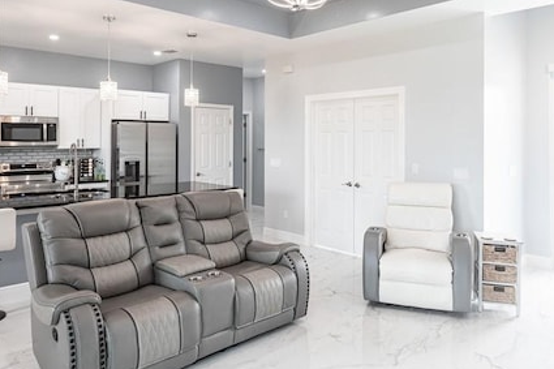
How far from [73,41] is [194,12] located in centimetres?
214

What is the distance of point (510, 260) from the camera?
149 inches

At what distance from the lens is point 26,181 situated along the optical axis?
622cm

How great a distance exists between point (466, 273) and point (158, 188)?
352 centimetres

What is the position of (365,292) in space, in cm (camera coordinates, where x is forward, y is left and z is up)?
(405, -80, -97)

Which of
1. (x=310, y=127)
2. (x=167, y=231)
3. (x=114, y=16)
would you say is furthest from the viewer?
(x=310, y=127)

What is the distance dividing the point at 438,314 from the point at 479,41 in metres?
2.69

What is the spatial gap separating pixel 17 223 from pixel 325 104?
3805mm

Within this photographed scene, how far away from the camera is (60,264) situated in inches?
112

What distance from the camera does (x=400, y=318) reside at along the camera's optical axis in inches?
149

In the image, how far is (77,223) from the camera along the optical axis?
2.99 meters

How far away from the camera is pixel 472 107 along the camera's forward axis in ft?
14.5

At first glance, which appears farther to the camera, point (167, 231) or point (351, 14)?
point (351, 14)

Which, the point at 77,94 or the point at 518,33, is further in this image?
the point at 77,94

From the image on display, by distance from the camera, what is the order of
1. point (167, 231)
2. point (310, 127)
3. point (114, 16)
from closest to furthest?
1. point (167, 231)
2. point (114, 16)
3. point (310, 127)

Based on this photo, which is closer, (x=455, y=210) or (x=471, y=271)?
(x=471, y=271)

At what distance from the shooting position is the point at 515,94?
4937 millimetres

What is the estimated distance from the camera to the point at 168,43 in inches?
230

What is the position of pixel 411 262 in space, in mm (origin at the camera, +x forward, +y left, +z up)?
(3859, -1168, -671)

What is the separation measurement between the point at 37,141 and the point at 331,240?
4.20 m

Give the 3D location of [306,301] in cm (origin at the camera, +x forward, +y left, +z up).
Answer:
(365, -25, -94)

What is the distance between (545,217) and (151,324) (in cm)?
456

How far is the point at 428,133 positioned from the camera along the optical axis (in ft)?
15.8
